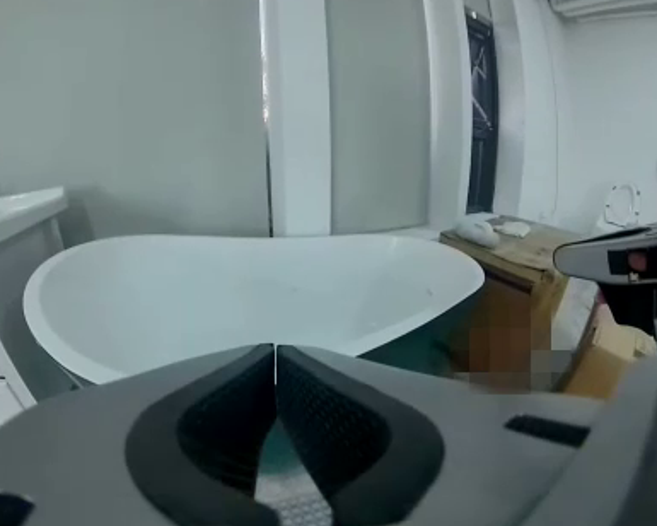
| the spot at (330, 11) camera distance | 0.893 metres. |
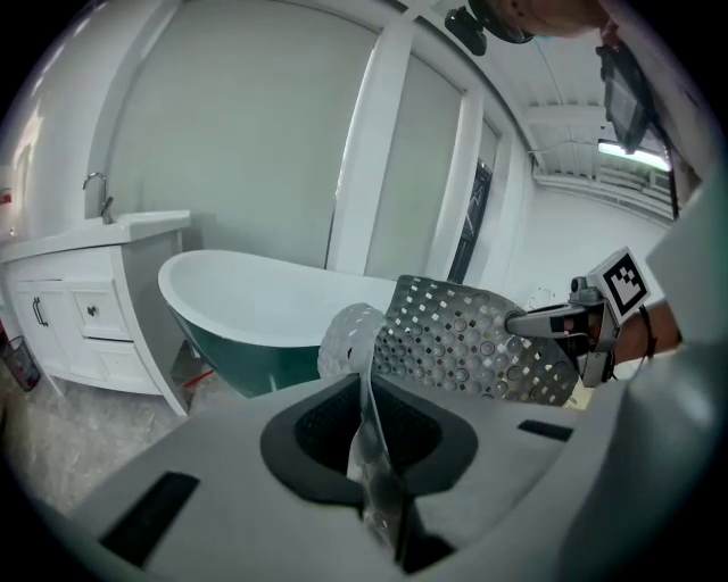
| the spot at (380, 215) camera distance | 1.223 metres. |
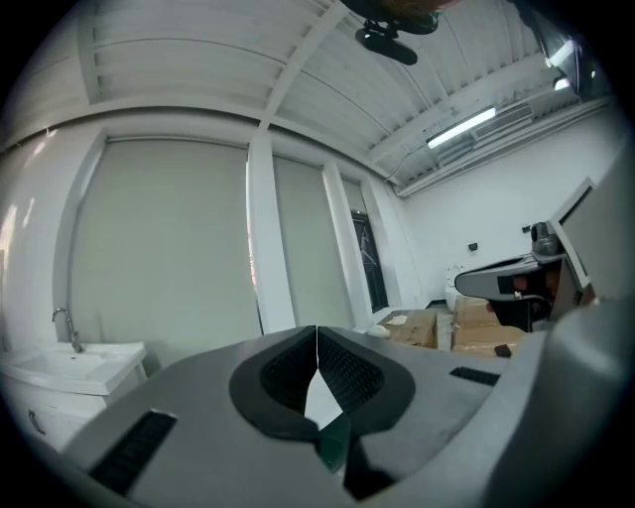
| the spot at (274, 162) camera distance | 1.550 metres. |
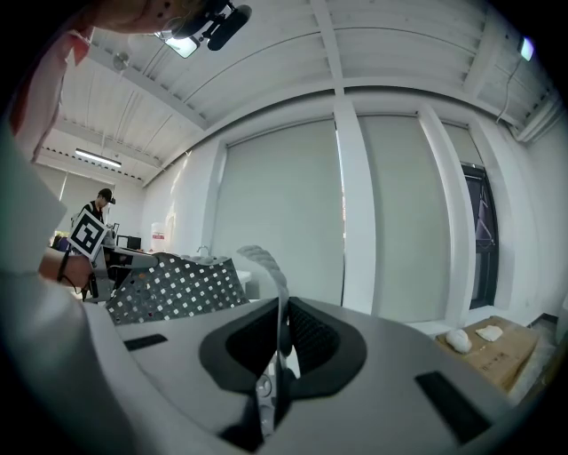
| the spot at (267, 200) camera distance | 1.431 metres. |
